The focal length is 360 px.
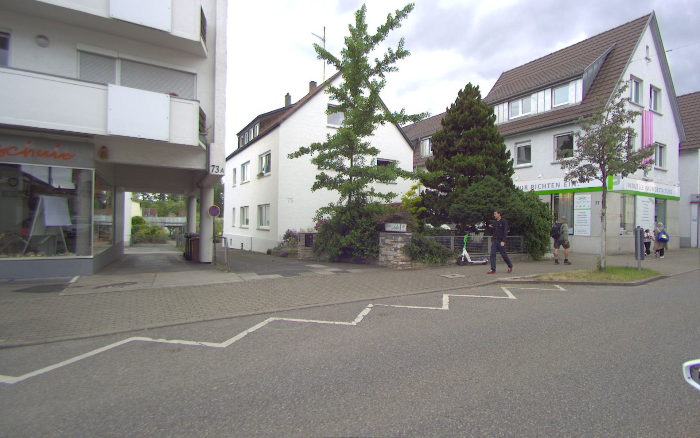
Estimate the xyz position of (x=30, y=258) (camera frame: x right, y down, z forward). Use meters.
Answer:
(-7.89, 0.86, 8.79)

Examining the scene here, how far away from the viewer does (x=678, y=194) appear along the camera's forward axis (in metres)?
25.4

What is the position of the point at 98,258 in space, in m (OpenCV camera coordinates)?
(-7.82, 1.10, 11.05)

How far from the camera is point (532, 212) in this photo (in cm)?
1474

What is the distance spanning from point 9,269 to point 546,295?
12.4 meters

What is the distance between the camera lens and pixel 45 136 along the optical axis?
8934 millimetres

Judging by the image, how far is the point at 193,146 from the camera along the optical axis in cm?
1061

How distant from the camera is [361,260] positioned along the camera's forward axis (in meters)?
13.0

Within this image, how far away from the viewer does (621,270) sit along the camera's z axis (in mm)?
10793

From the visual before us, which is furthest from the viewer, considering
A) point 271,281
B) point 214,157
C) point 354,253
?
point 354,253

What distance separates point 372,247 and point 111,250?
10.6 m

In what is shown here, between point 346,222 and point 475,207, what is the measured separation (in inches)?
201

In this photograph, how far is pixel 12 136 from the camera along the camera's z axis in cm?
852

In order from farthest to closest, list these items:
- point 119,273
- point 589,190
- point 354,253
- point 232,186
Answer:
point 232,186, point 589,190, point 354,253, point 119,273

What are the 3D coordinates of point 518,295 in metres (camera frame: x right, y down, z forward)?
(3.61, 1.54, 7.81)

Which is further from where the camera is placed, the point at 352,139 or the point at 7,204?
the point at 7,204

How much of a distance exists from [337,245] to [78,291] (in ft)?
25.9

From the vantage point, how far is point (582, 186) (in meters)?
18.4

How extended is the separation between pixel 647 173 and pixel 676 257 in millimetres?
6563

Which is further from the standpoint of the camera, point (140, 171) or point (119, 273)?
point (140, 171)

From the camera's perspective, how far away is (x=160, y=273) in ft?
30.9

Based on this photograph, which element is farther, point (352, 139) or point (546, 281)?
point (352, 139)

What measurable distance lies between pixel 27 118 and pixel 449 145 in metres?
15.0
